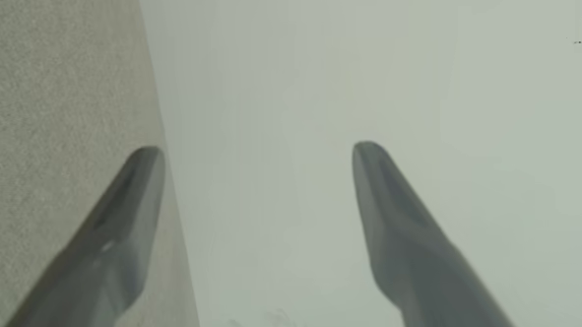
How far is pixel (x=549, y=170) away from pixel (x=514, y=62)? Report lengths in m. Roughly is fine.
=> roughly 0.22 m
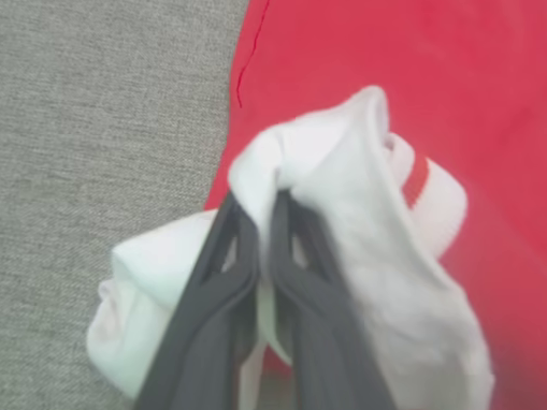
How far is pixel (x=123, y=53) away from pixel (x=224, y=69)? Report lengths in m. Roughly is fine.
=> roughly 0.04 m
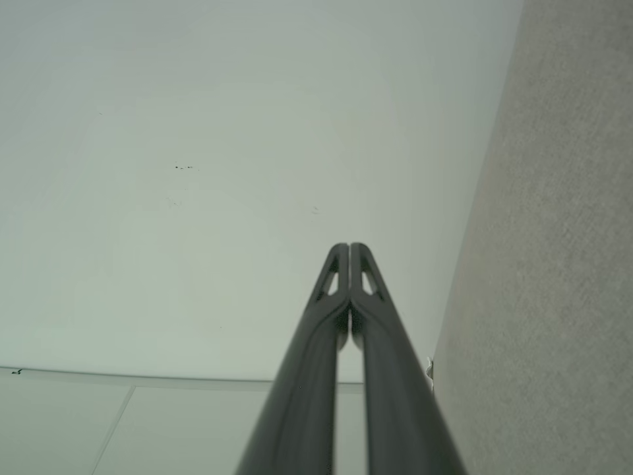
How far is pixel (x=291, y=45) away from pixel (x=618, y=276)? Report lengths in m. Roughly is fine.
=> roughly 0.50 m
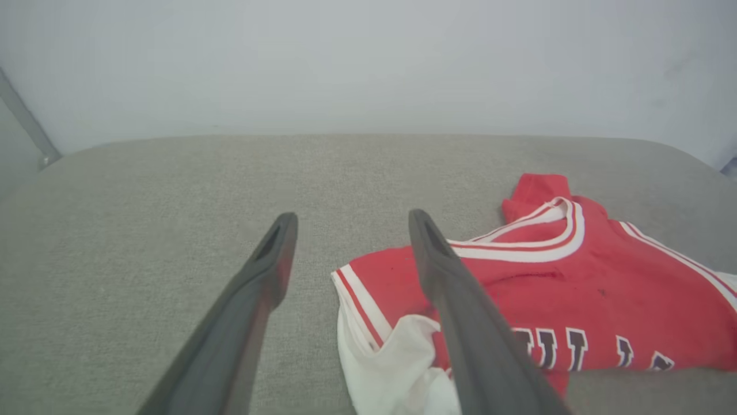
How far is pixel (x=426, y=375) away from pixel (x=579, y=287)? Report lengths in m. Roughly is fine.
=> roughly 0.12 m
